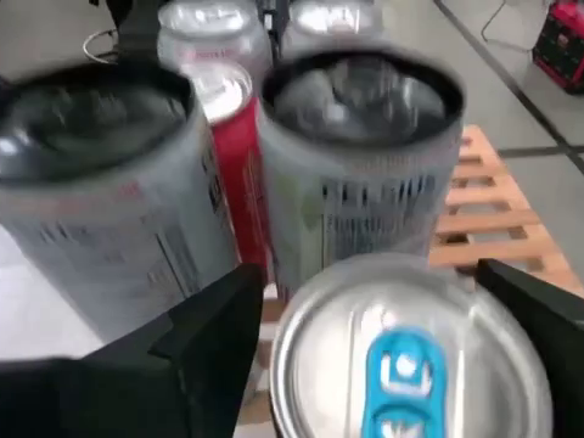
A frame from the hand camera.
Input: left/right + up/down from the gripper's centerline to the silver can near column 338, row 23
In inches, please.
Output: 0.2 inches to the left; 3.2 inches up
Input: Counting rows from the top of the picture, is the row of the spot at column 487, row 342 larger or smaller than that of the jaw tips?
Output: larger
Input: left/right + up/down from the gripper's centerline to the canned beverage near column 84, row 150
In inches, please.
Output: 2.7 inches to the left; 1.5 inches up
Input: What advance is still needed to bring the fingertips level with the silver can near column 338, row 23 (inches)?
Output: 5.8 inches
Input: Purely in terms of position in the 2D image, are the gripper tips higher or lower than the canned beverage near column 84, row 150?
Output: lower
